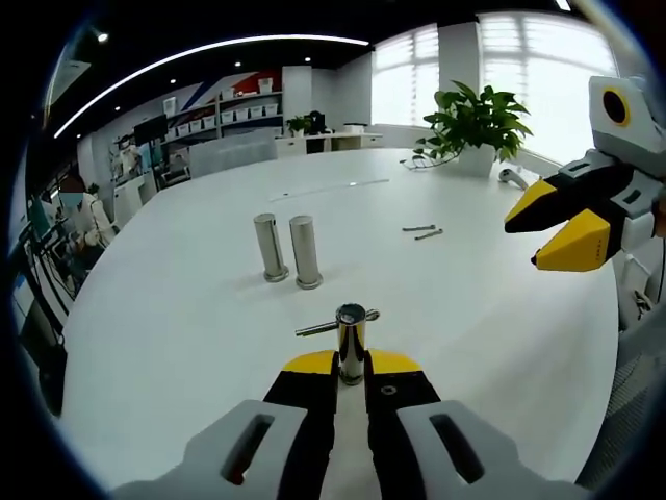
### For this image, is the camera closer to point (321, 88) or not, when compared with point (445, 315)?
No.

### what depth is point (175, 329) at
Approximately 0.149 metres.

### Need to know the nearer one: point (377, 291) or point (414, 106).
Point (377, 291).

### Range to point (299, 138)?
Approximately 2.575 metres.

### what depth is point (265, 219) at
Approximately 0.182 metres.

